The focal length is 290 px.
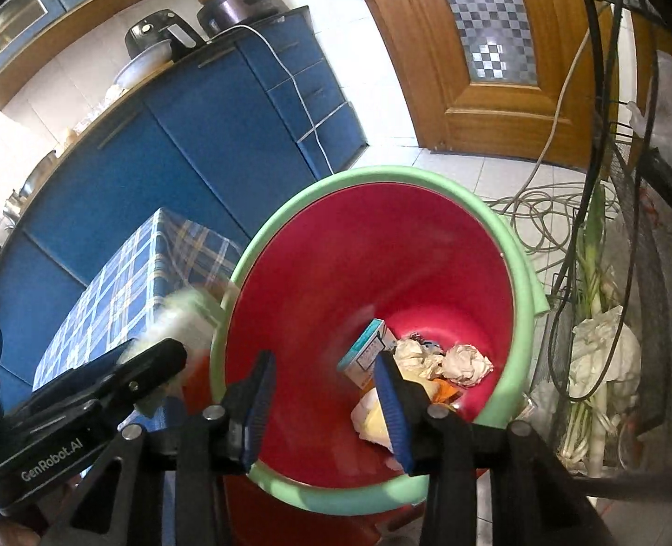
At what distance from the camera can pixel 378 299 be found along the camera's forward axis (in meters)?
0.363

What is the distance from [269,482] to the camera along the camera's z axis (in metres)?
0.124

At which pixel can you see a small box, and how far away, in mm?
(366, 351), 371 mm

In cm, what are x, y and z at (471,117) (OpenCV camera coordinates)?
(51.3, -58.8, 86.9)

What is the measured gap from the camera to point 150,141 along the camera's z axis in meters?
0.604

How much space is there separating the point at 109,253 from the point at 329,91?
41.26 inches

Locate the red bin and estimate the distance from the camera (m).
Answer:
(521,312), 0.117 m

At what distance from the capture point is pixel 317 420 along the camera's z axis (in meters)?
0.282

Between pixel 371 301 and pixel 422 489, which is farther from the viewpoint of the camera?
pixel 371 301

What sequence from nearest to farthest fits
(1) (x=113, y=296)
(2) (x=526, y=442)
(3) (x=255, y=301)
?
1. (2) (x=526, y=442)
2. (3) (x=255, y=301)
3. (1) (x=113, y=296)

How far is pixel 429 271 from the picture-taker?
0.300 metres

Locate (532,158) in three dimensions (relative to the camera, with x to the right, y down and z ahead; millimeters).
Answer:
(760, -450, 846)

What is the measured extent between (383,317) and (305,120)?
930 mm

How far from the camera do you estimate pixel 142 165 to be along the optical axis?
0.608 meters

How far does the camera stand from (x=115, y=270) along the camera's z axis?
0.355 m

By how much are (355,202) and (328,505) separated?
229 millimetres

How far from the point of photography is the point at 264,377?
9.6 centimetres

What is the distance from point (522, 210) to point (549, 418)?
67.3 cm

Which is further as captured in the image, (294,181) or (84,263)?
(294,181)
